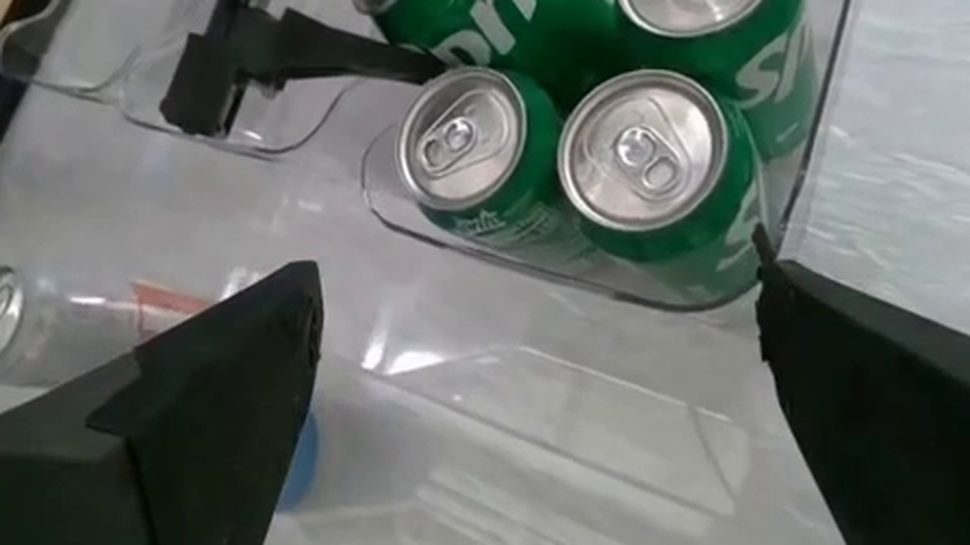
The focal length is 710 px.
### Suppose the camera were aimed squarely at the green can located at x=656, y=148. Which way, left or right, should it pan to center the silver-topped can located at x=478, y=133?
left

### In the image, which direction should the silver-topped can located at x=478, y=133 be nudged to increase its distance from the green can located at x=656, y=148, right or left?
left

